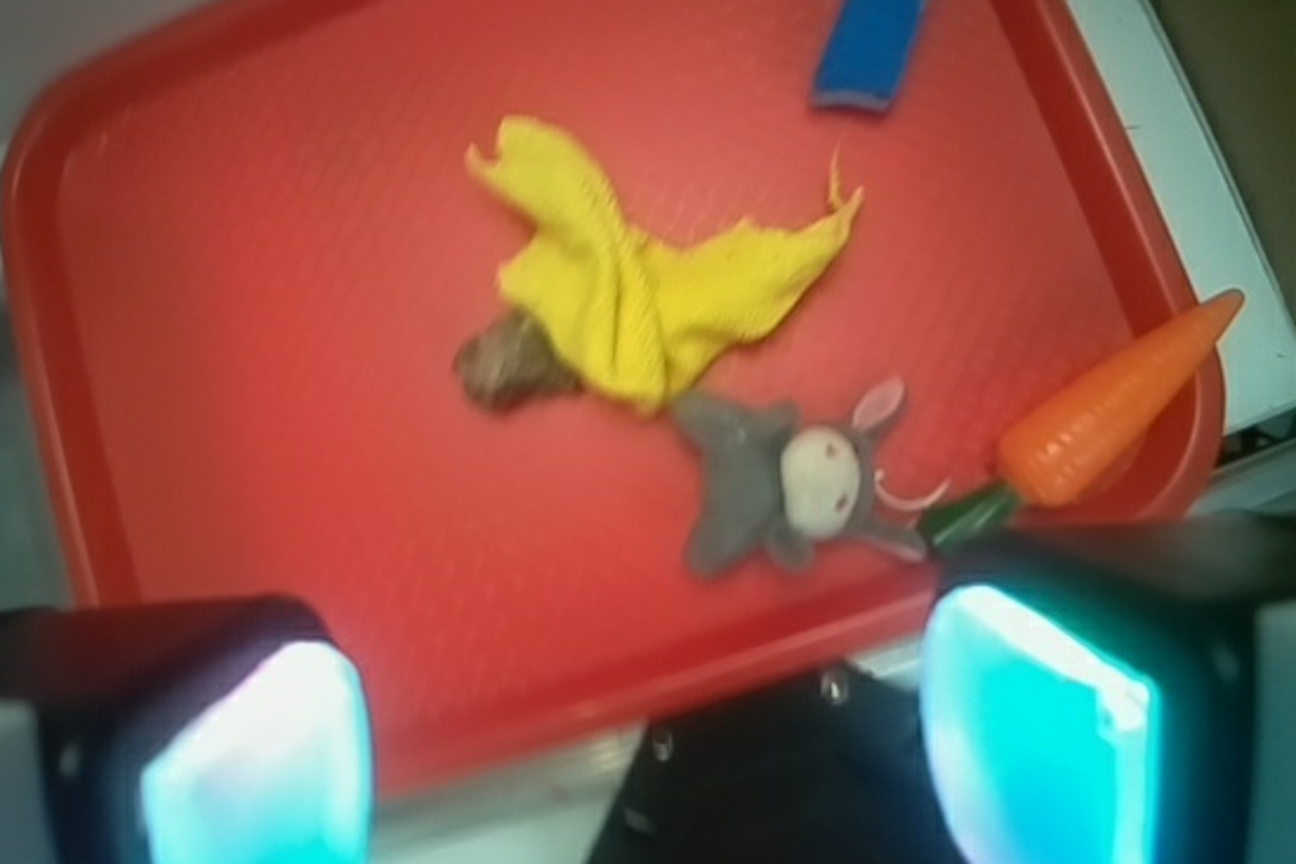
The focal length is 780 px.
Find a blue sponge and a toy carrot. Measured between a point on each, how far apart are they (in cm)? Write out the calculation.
Blue sponge: at (870, 43), depth ≈ 26.8 cm
Toy carrot: at (1085, 427), depth ≈ 24.5 cm
Offset across the image ≈ 14.7 cm
Depth offset = 26.8 - 24.5 = 2.3 cm
Total distance = √(offset across the image² + depth offset²) = √(14.7² + 2.3²) = 14.9 cm
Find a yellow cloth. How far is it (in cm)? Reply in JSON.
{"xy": [639, 314], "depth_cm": 25.0}
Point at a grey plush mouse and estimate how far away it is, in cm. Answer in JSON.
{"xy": [788, 486], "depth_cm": 24.0}
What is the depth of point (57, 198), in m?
0.318
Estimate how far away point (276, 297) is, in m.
0.301
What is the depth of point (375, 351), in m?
0.294
